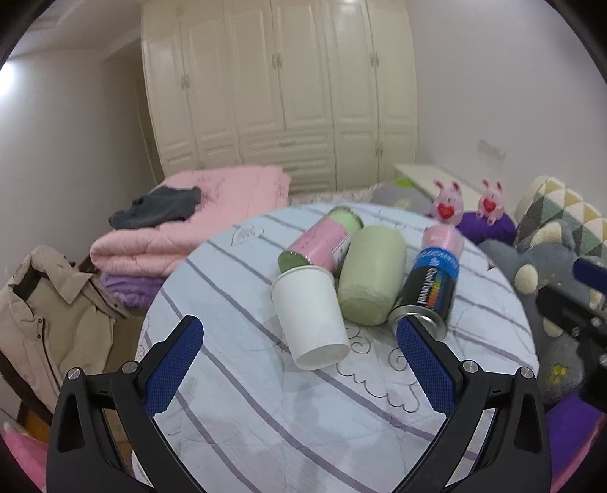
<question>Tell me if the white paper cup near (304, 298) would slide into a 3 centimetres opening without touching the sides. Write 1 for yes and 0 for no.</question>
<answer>0</answer>
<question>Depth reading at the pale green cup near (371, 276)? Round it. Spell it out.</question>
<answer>twenty-three centimetres</answer>
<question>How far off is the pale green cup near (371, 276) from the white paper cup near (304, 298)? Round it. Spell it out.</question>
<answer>seven centimetres</answer>
